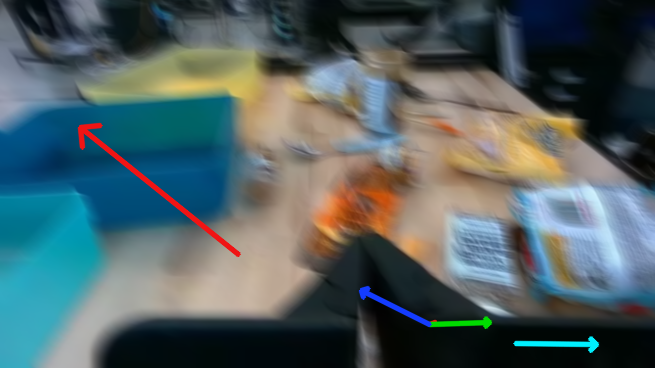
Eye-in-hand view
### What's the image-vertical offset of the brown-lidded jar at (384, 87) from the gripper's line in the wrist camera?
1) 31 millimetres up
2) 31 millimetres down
1

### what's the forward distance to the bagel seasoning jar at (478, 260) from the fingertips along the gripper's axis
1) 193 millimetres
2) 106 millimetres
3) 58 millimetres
2

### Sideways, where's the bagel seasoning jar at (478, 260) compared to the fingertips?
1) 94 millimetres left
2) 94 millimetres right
2

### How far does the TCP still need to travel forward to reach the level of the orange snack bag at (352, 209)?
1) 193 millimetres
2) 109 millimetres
1

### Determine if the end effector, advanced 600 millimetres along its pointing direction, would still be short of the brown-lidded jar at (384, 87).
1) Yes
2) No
2

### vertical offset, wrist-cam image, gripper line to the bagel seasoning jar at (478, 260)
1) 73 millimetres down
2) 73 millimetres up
1

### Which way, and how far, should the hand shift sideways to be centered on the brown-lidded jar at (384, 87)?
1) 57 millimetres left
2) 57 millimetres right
2

